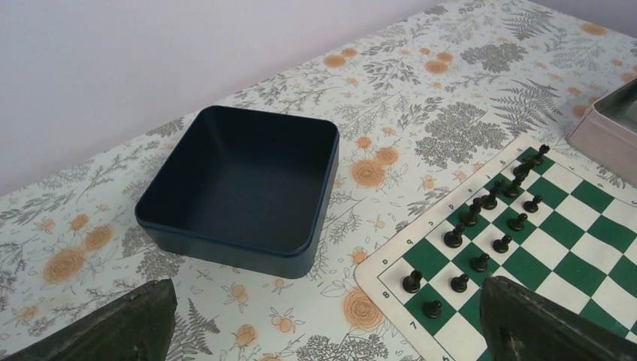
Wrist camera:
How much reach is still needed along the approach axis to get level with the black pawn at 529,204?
10.4 in

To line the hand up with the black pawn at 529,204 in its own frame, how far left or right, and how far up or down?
9.6 in to the right, 4.6 in down

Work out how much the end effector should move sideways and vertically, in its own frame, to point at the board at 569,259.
10.3 in to the right, 5.9 in down

